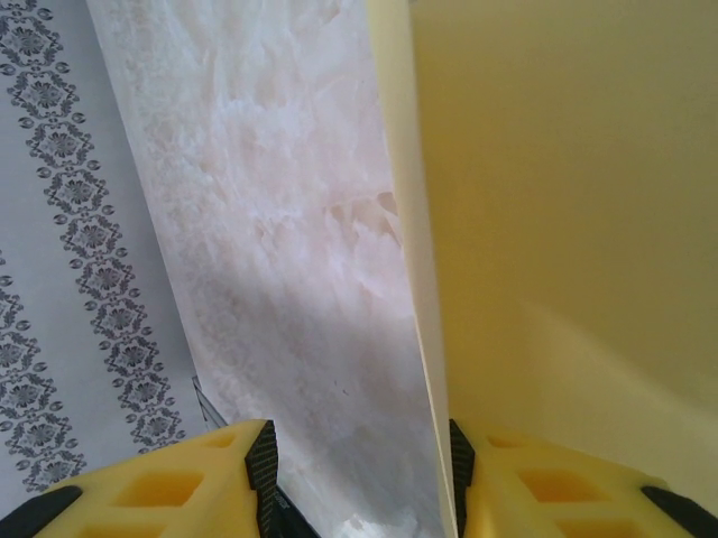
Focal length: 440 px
Which is more close to camera, the spot at (x=311, y=507) or the spot at (x=695, y=494)? Answer in a sentence. Of the spot at (x=311, y=507) and the spot at (x=695, y=494), the shallower in depth is the spot at (x=695, y=494).
Which one is closer to the lens, the spot at (x=248, y=344) or the spot at (x=698, y=63), in this image? Answer in a sentence. Out of the spot at (x=248, y=344) and the spot at (x=698, y=63), closest to the camera is the spot at (x=698, y=63).
the depth at the spot at (x=175, y=27)? Answer in centimetres. Round it. Answer in a sentence. Relative to the camera, the spot at (x=175, y=27) sits at a depth of 29 centimeters.
Quick one: depth of the spot at (x=597, y=242)? Answer in centimetres. Round it. Answer in a sentence. The scene depth at the spot at (x=597, y=242) is 10 centimeters.
Estimate depth: the spot at (x=567, y=377). Answer in centimetres. Round it. Answer in a sentence. The camera sees the spot at (x=567, y=377) at a depth of 12 centimeters.
